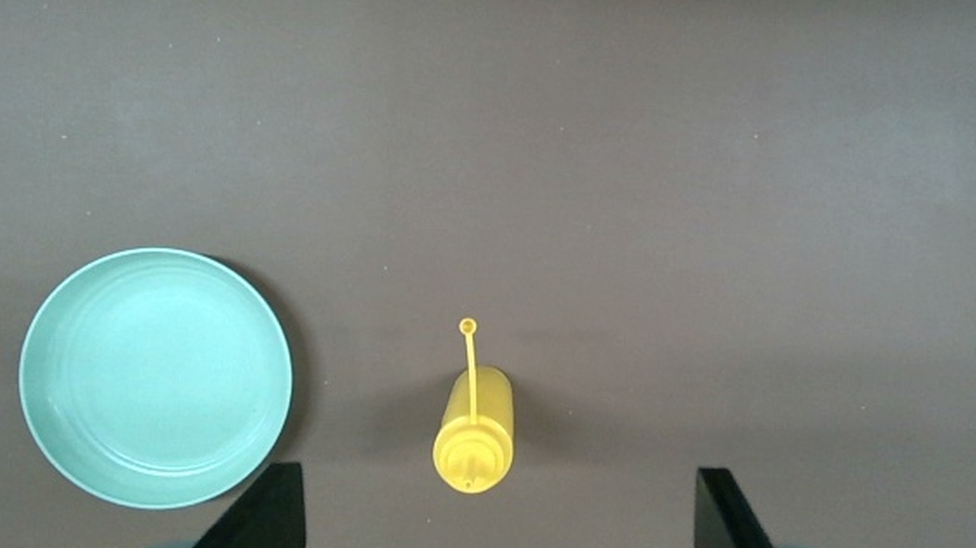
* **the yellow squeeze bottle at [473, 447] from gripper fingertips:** 23.6 centimetres
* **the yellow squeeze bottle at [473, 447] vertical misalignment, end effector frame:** down by 8.8 centimetres
